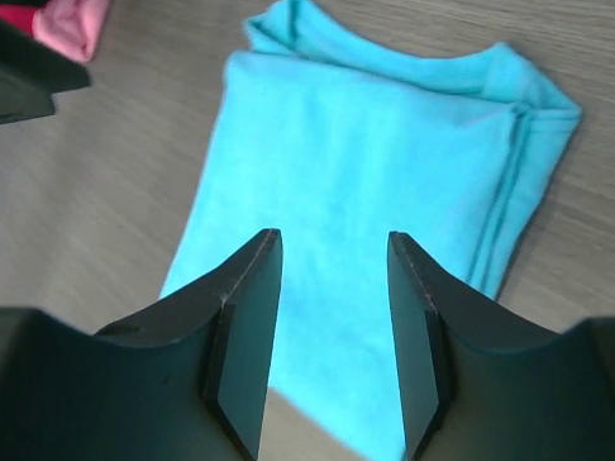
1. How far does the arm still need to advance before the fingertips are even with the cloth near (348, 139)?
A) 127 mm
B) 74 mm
A) 127 mm
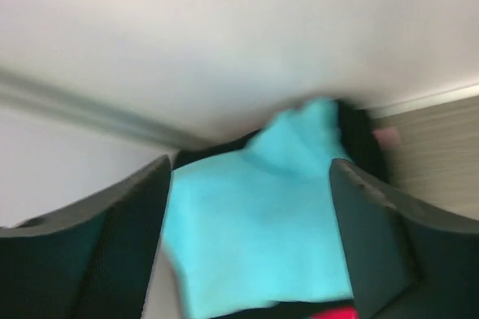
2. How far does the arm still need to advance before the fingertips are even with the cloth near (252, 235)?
25 mm
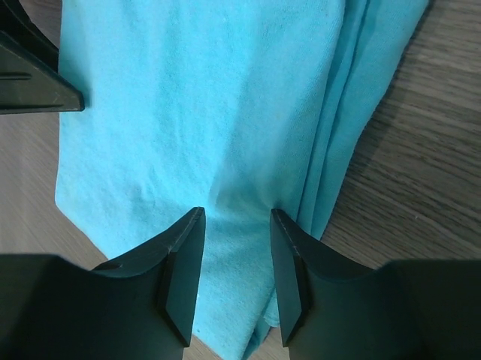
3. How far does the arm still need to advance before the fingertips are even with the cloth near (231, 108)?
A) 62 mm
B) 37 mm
B) 37 mm
